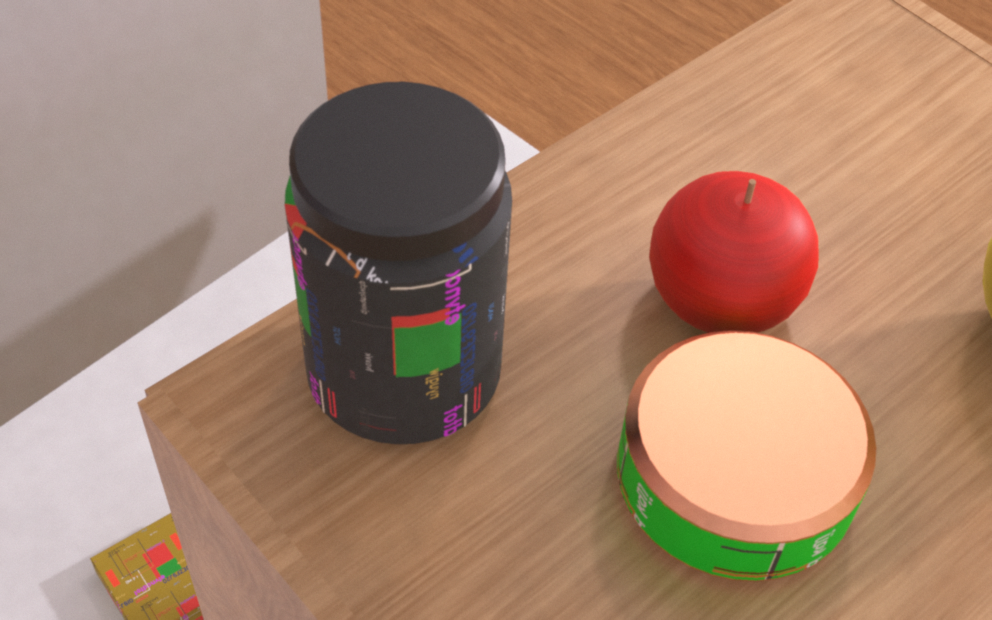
A string stretched from the can at pixel (744, 455) to the jar at pixel (400, 259) would measure 0.135 m.
A string stretched from point (507, 302) to the box at pixel (149, 575) would measure 0.552 m.
A string stretched from point (191, 611) to point (831, 256) would measure 0.593 m.
A string stretched from point (445, 456) to point (682, 5) would measure 2.456 m.
A string stretched from point (791, 174) to point (633, 272) would measure 0.091 m.
